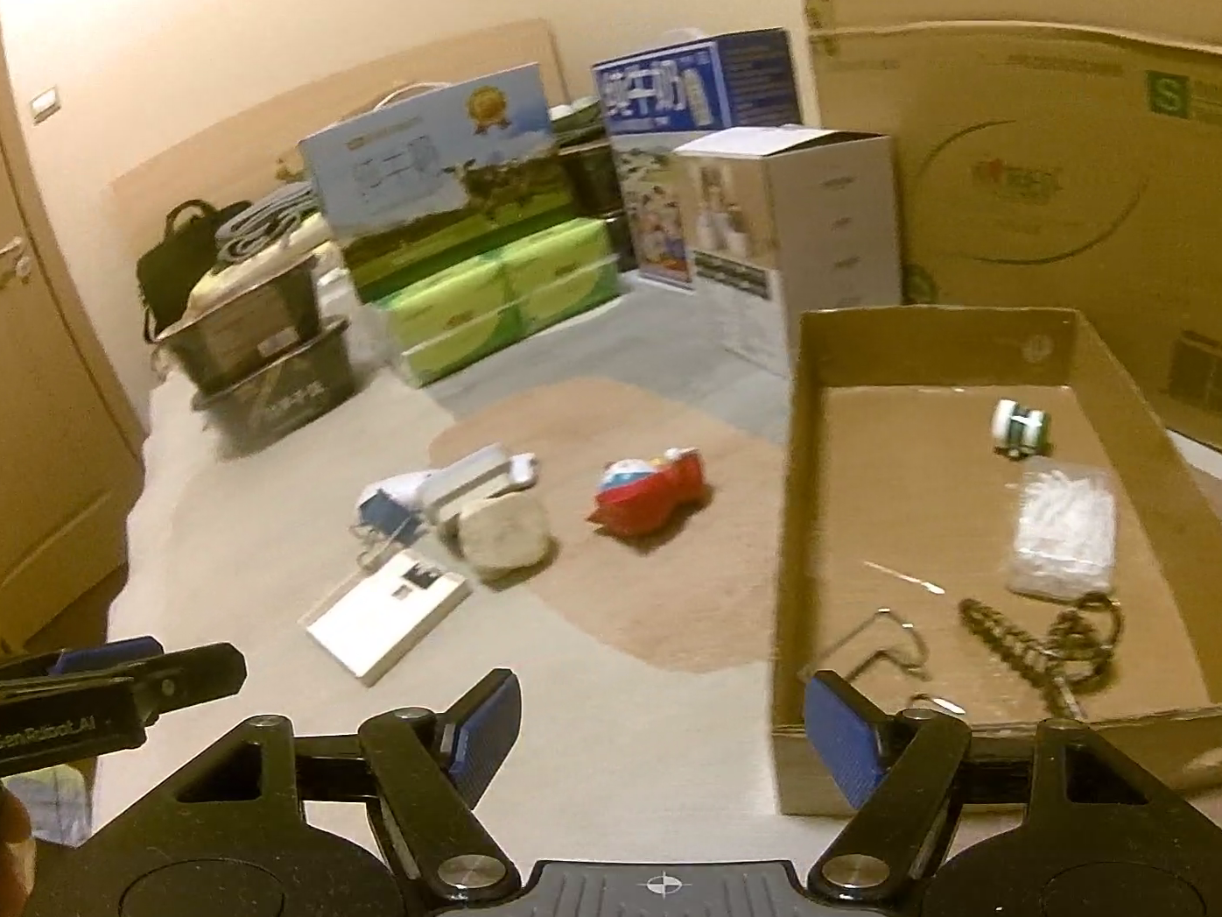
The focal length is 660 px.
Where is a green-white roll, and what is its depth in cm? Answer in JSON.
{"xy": [1020, 426], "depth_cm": 35.9}
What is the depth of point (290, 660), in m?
0.37
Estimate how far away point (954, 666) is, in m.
0.28
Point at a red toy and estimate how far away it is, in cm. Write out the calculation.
Position in the image: (652, 490)
Endpoints: (591, 511), (708, 483)
Span in the image = √((708 − 591)² + (511 − 483)²) = 120 px
Actual span ≈ 7.3 cm
Distance = focal length × actual span ÷ span in the image = 660 × 7.3 ÷ 120 = 40.1 cm
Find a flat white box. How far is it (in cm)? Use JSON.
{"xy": [389, 610], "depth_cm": 38.3}
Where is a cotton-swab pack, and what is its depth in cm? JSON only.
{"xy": [1062, 532], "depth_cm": 28.8}
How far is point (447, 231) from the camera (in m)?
0.64
